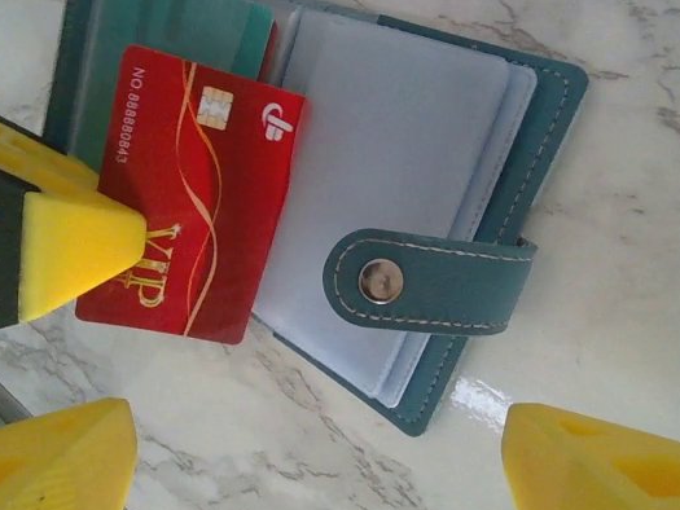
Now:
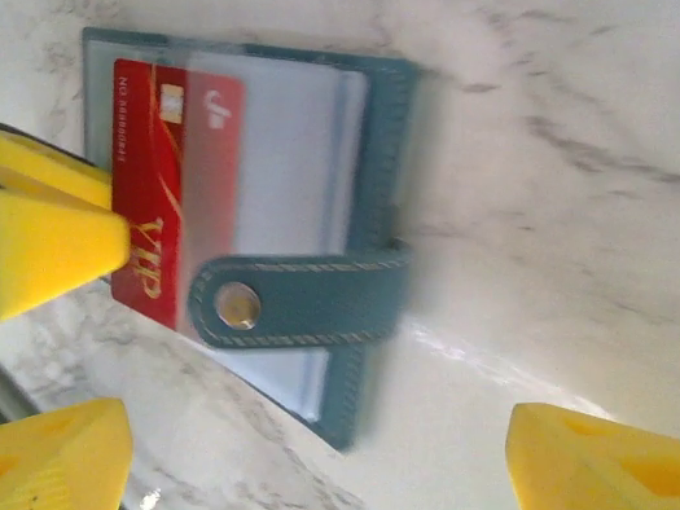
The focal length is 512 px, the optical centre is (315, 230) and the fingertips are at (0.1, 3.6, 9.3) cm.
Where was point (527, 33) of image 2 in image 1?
[669, 28]
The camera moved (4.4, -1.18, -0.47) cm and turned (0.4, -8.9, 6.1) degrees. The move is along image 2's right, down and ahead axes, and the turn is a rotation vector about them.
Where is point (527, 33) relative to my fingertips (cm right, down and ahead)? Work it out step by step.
Same point in image 1: (669, 28)
Lens distortion: small
With the camera's turn undone = (669, 28) rotated by (-0.4, 8.9, -6.1) degrees = (772, -40)
Shift in x = 772 - 527 = 245 px
Pixels from centre = 772 - 315 = 457 px
Depth = (focal length × move right - pixels from centre × move ahead) / shift = (512 × 4.4 - 457 × (-0.47)) / 245 = (2252.8 - (-214.79)) / 245 = 2467.59 / 245 = 10.1 cm
Right of the camera = (x - centre x) × depth / focal length = (527 - 315) × 10.1 / 512 = 4.2 cm
Down from the camera = (y - centre y) × depth / focal length = (33 - 230) × 10.1 / 512 = -3.9 cm
Offset = (right, down, depth) - fingertips = (4.2, -3.9, 10.1) - (0.1, 3.6, 9.3) = (4.1, -7.5, 0.8) cm
Between the fingers? no
